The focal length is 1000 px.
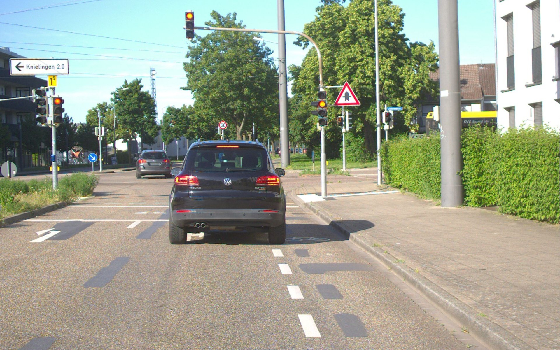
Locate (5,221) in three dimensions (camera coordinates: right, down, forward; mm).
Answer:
(-5227, 959, 19151)

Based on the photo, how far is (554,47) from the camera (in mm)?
27352

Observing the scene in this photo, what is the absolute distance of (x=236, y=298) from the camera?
1015 cm

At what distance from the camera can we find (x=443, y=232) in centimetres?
1632

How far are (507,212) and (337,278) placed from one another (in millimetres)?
8853

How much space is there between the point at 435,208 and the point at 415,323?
14.3 m

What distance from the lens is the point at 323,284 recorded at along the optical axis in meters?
11.4

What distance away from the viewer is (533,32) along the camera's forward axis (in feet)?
95.7

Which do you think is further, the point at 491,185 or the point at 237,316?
the point at 491,185

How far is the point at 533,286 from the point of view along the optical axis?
32.5 feet

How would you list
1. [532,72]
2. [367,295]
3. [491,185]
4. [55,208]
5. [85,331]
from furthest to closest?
[532,72] → [55,208] → [491,185] → [367,295] → [85,331]

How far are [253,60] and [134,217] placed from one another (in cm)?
5782

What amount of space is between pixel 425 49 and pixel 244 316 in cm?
5418

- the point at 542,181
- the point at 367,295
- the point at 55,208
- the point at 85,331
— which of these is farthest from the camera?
the point at 55,208

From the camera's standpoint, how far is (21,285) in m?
11.1

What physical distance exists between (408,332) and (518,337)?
113 cm

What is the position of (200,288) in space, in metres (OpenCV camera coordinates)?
(-0.84, 1.26, 10.85)

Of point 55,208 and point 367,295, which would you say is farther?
point 55,208

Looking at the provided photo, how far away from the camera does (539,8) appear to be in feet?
95.1

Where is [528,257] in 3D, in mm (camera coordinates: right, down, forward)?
(3107, 1056, 12391)

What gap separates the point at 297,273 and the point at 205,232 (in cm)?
370

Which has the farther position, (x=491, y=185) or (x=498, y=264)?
(x=491, y=185)

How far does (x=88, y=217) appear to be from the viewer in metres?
22.0
